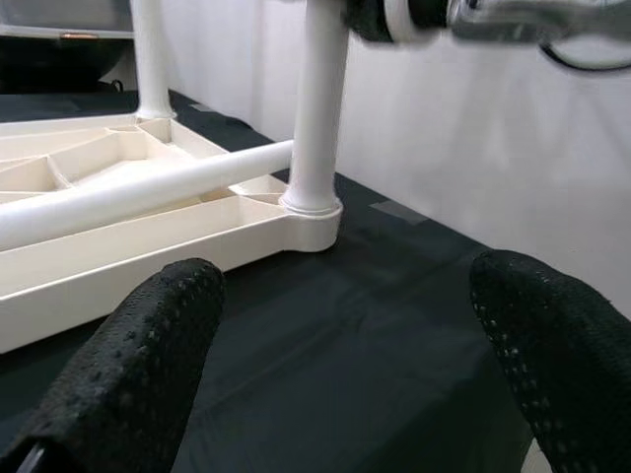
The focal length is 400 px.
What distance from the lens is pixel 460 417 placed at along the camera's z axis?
8.87 inches

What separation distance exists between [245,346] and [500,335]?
19.1cm

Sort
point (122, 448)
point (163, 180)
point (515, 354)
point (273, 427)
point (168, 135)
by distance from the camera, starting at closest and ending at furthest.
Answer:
point (122, 448) → point (515, 354) → point (273, 427) → point (163, 180) → point (168, 135)

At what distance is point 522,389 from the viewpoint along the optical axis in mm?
79

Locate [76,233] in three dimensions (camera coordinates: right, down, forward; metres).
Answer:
(-0.178, -0.001, 0.287)

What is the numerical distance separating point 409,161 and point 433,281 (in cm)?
17.1

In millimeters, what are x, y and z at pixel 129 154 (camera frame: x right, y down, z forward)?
(-237, -99, 491)

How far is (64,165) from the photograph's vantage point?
40.9 centimetres

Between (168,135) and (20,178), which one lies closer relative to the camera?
(20,178)

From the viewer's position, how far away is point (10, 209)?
0.860 feet

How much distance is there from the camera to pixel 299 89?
1.065 ft

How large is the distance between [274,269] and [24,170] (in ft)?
0.857

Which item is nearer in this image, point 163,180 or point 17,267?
point 17,267

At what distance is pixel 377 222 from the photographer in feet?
1.433

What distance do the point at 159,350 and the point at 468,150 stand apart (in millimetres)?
400

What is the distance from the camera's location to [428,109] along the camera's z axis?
43.0 cm

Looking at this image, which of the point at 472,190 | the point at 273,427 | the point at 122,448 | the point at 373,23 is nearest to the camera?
the point at 122,448

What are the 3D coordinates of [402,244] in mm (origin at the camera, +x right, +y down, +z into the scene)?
(81, 10, 399)

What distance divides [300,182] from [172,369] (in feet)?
0.950

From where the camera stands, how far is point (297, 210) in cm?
34.7

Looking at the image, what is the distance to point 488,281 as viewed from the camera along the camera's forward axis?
91 mm

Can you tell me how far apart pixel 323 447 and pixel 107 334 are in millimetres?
167

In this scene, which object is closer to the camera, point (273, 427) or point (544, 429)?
point (544, 429)
